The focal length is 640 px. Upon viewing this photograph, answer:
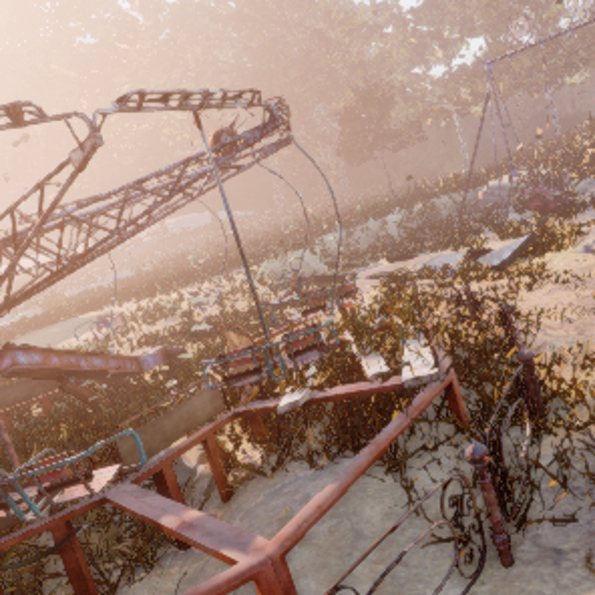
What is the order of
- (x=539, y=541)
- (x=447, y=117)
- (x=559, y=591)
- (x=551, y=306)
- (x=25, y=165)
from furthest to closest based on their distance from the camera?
(x=447, y=117)
(x=25, y=165)
(x=551, y=306)
(x=539, y=541)
(x=559, y=591)

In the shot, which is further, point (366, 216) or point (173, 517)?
point (366, 216)

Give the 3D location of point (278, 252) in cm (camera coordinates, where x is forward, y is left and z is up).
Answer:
(2849, 72, 205)

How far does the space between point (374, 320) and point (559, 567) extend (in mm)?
5515

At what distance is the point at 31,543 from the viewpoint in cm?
809

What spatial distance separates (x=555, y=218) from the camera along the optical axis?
2183cm

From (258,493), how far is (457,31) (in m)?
69.1

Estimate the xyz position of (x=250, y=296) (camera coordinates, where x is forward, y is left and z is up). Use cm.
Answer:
(2114, 144, 7)

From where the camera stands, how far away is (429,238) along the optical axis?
82.0 feet

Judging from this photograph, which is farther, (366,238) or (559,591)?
(366,238)

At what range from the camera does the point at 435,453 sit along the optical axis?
6.60 metres

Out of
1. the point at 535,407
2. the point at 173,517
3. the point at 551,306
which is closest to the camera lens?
the point at 173,517

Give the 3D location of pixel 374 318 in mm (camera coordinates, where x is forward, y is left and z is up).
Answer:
(9927, -1241, -311)

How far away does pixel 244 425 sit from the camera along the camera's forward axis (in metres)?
8.80

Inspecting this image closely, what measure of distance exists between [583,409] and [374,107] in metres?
45.2

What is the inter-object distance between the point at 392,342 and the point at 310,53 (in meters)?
52.1

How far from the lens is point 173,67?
7072 cm

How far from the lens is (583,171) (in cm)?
2890

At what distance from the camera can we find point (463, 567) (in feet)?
16.4

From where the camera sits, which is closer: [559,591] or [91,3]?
[559,591]

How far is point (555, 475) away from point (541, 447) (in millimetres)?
482

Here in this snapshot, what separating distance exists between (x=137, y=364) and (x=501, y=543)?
9526 mm

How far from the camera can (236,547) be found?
4592 millimetres
